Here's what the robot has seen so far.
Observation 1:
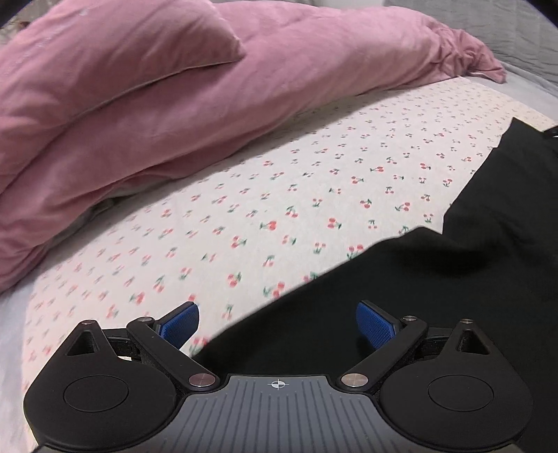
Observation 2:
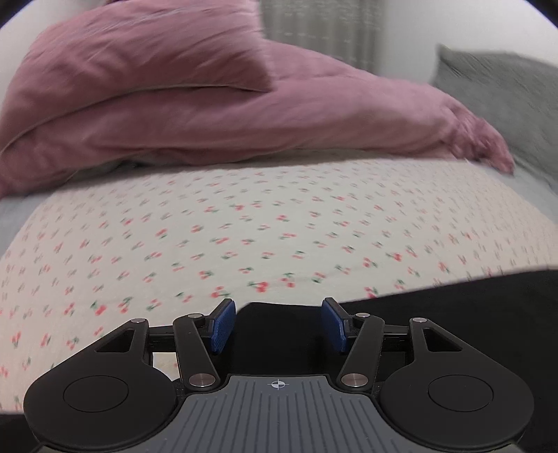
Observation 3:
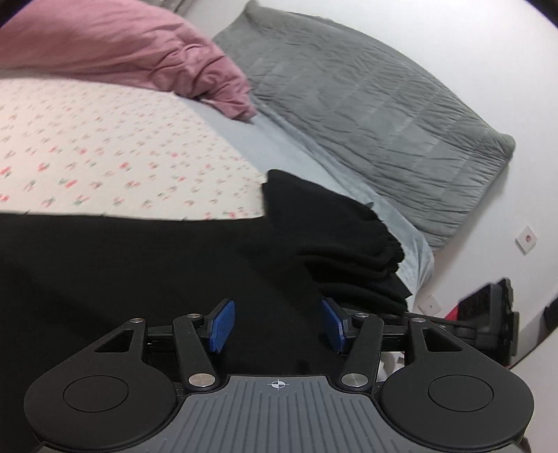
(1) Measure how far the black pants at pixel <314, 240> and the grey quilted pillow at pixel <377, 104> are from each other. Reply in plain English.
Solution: It's about 83.5 centimeters.
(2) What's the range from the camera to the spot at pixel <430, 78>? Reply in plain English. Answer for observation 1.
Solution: Maybe 49.7 centimeters.
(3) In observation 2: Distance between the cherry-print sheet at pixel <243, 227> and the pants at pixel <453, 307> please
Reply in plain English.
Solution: Approximately 23.5 centimeters.
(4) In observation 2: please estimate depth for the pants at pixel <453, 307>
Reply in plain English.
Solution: Depth: 17.9 centimeters.
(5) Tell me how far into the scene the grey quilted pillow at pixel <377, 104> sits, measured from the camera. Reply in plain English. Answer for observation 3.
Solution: 84.4 centimeters, roughly.
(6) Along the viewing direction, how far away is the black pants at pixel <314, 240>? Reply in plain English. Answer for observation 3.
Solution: The camera is 28.6 centimeters from the black pants at pixel <314, 240>.
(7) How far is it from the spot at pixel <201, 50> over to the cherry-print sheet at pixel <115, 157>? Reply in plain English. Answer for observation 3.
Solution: About 58.0 centimeters.
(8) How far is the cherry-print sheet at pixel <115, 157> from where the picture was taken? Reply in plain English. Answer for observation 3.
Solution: About 25.4 centimeters.
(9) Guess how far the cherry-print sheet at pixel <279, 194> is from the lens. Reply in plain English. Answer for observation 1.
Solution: 27.6 centimeters, roughly.
